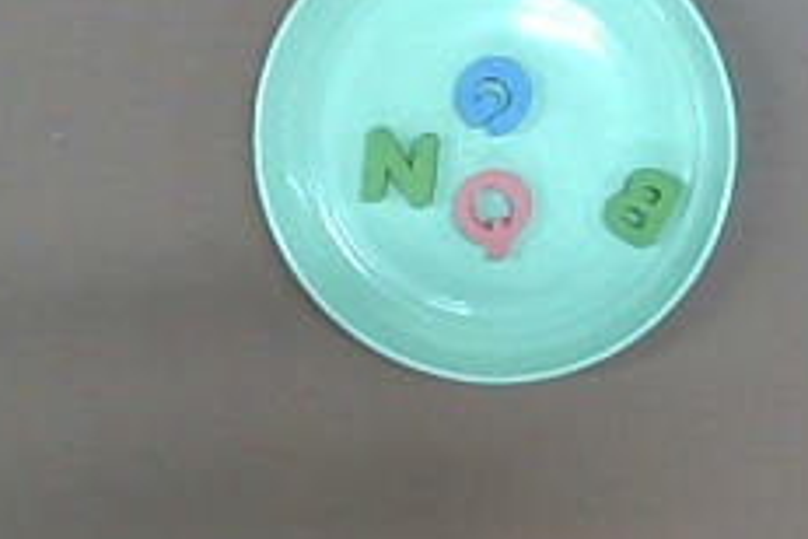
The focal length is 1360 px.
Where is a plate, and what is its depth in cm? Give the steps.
Location: (494, 145)
Edge pixels: (257, 141), (736, 141)
Size in pixels = 736 - 257 = 479 px
Actual size ≈ 19.7 cm
Depth = focal length × actual size / size in pixels = 1360 × 19.7 / 479 = 55.9 cm
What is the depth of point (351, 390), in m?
0.602
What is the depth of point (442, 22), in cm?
56.8
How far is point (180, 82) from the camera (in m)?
0.578
